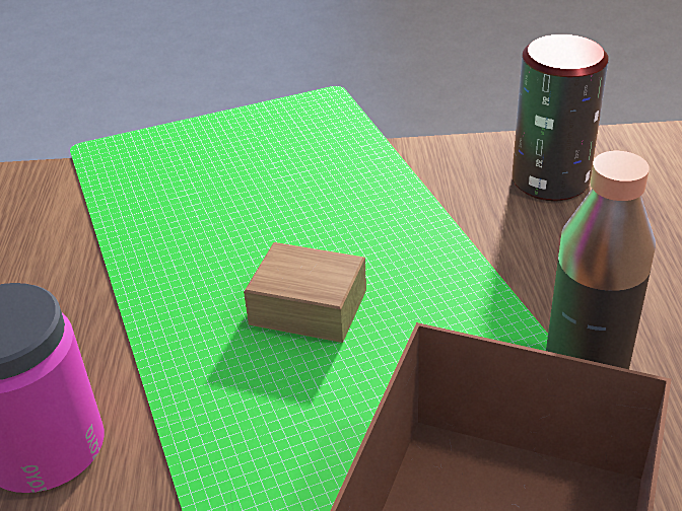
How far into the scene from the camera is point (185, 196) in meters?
0.785

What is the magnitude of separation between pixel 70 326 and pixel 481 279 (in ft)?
0.989

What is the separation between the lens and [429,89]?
2620mm

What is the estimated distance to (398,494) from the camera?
53.5 cm

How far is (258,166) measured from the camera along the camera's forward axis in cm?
81.6

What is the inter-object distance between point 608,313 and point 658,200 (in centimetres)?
26.1

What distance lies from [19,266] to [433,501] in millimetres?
384

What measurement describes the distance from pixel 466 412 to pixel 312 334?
0.446ft

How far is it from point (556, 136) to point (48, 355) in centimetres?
41.7

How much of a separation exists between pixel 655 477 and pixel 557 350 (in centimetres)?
14.4

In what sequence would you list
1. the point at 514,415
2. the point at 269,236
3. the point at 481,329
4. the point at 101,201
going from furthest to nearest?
the point at 101,201, the point at 269,236, the point at 481,329, the point at 514,415

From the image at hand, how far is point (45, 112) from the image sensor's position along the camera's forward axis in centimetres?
261.1

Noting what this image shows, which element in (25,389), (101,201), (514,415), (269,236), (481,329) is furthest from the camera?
(101,201)

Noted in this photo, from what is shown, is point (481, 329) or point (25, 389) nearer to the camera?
point (25, 389)

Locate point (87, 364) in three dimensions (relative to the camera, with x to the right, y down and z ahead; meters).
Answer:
(-0.173, 0.075, 0.637)

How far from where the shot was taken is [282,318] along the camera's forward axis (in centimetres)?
64.1

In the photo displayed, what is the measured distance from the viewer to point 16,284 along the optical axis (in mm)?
534

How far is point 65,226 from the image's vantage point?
0.763 m

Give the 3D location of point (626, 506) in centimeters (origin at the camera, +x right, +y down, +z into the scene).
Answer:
(16.3, 14.4, 52.0)

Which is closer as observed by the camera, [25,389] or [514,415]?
[25,389]

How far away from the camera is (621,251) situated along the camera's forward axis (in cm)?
50.6

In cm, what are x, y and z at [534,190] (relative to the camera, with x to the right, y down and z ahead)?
(16.0, -5.4, 75.5)

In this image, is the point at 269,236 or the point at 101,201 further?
the point at 101,201
